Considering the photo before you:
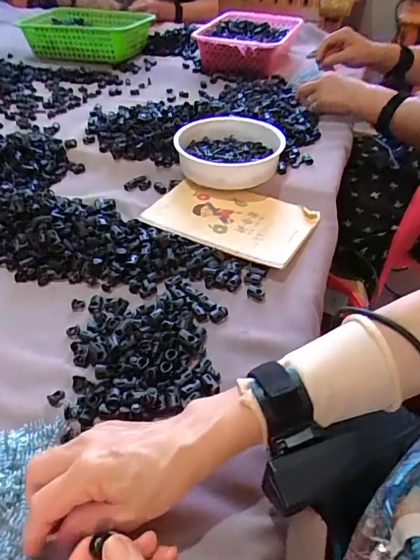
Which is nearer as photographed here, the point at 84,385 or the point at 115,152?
the point at 84,385

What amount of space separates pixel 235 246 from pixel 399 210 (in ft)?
1.572

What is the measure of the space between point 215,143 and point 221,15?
0.734m

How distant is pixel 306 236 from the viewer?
0.557m

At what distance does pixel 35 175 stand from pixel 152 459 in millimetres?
518

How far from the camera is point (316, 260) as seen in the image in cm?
53.3

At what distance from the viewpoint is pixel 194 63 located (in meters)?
1.114

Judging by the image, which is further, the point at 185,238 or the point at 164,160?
the point at 164,160

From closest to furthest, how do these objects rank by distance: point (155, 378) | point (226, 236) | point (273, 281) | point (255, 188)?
point (155, 378)
point (273, 281)
point (226, 236)
point (255, 188)

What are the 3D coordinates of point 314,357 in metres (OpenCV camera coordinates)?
(0.078, 0.058, 0.320)

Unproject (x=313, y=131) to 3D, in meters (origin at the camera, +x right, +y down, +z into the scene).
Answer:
(0.185, -0.265, 0.762)

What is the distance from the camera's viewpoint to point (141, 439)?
0.963 feet

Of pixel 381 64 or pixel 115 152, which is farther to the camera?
pixel 381 64

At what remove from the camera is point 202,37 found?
1.013m

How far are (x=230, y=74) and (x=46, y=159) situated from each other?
530 mm

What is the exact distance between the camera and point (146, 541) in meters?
0.269

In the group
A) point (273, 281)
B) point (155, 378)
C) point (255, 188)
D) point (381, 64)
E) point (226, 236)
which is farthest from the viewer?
point (381, 64)

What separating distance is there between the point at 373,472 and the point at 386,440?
35 millimetres

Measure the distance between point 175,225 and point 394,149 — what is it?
50.7 centimetres

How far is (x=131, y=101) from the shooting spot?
0.895 metres

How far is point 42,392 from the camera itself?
15.05 inches

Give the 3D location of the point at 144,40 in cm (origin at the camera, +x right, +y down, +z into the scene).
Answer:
(-17.4, -63.8, 114.3)

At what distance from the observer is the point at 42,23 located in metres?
1.021
